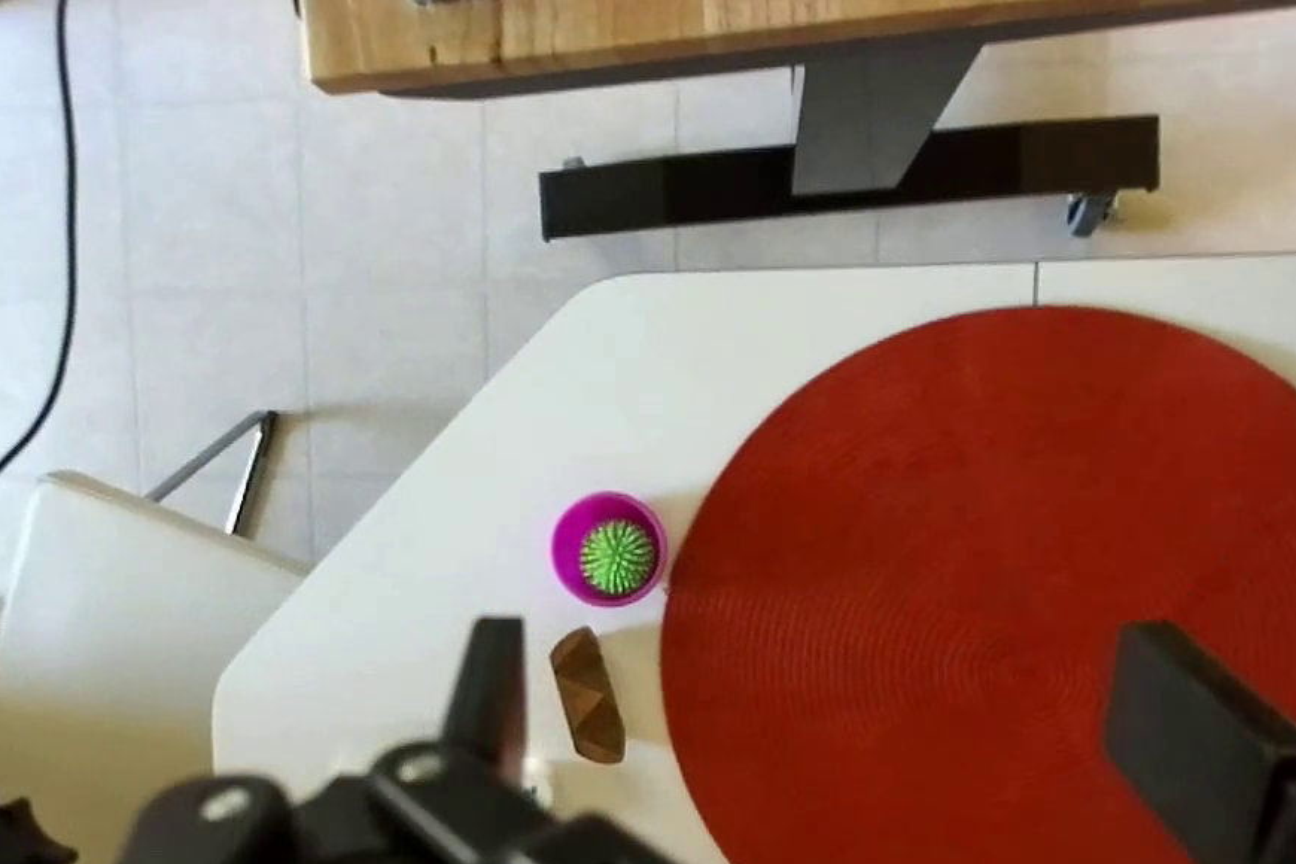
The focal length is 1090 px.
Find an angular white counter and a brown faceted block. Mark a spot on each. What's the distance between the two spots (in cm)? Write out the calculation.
Angular white counter: at (467, 566), depth ≈ 59.6 cm
Brown faceted block: at (590, 696), depth ≈ 57.2 cm
Gap across the image ≈ 9.6 cm
Depth gap = 59.6 - 57.2 = 2.4 cm
Distance = √(gap across the image² + depth gap²) = √(9.6² + 2.4²) = 9.9 cm
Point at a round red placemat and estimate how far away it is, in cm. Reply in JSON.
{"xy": [1047, 566], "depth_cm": 55.2}
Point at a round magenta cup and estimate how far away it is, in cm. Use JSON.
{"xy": [568, 554], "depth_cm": 55.3}
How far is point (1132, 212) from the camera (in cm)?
122.5
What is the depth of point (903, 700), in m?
0.572
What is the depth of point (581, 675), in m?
0.574
